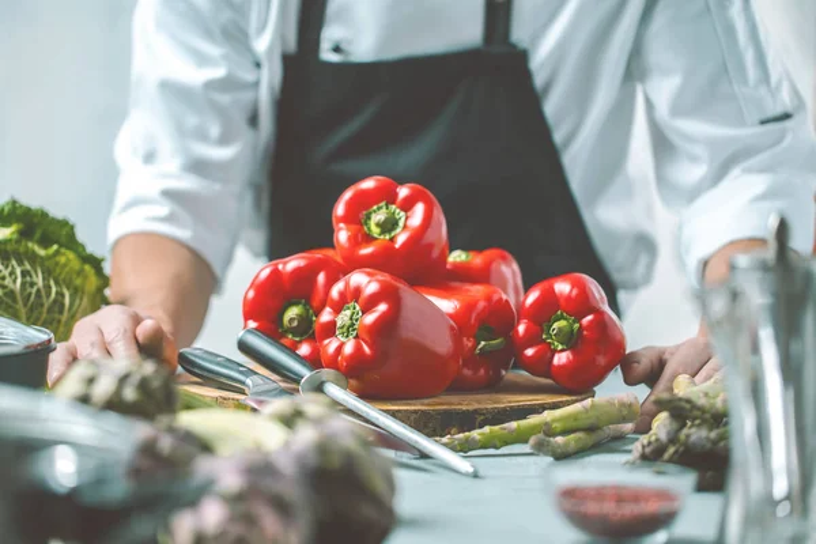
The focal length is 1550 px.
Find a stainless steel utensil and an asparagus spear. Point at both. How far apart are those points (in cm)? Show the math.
Stainless steel utensil: pixel (339, 395), depth ≈ 119.2 cm
Asparagus spear: pixel (548, 423), depth ≈ 115.6 cm
Gap across the image ≈ 15.8 cm
Depth gap = 119.2 − 115.6 = 3.6 cm
Straight-line distance = √(gap across the image² + depth gap²) = √(15.8² + 3.6²) = 16.2 cm
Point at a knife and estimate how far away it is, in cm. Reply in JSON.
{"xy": [263, 388], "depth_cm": 121.0}
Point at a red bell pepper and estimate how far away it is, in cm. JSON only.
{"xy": [386, 337], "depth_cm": 131.9}
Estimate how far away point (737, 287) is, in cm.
82.2
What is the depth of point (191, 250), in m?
1.703
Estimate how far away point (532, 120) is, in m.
1.771
